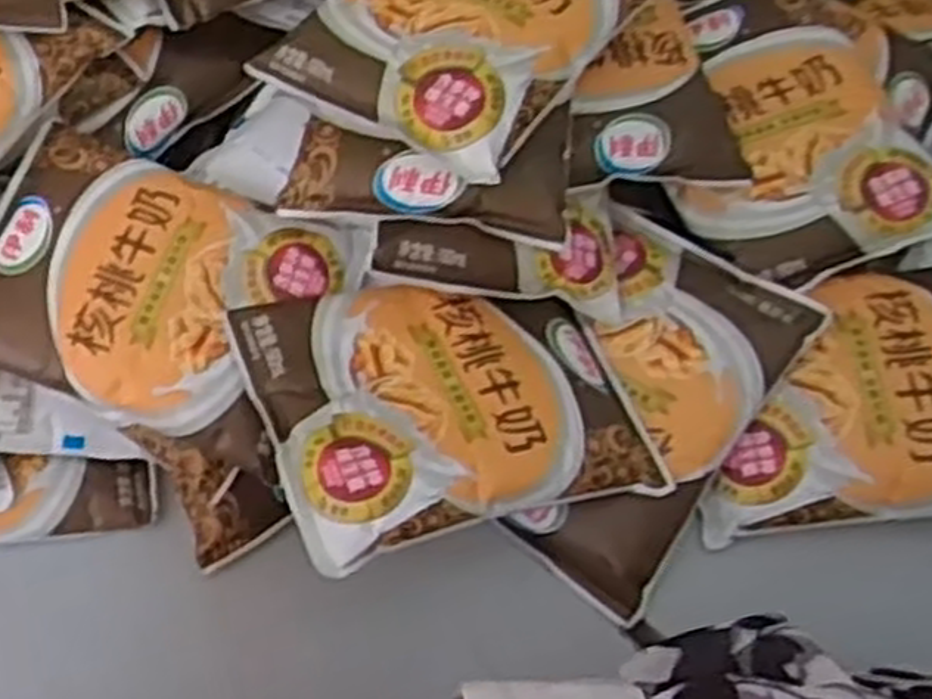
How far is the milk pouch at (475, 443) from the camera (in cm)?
38.5
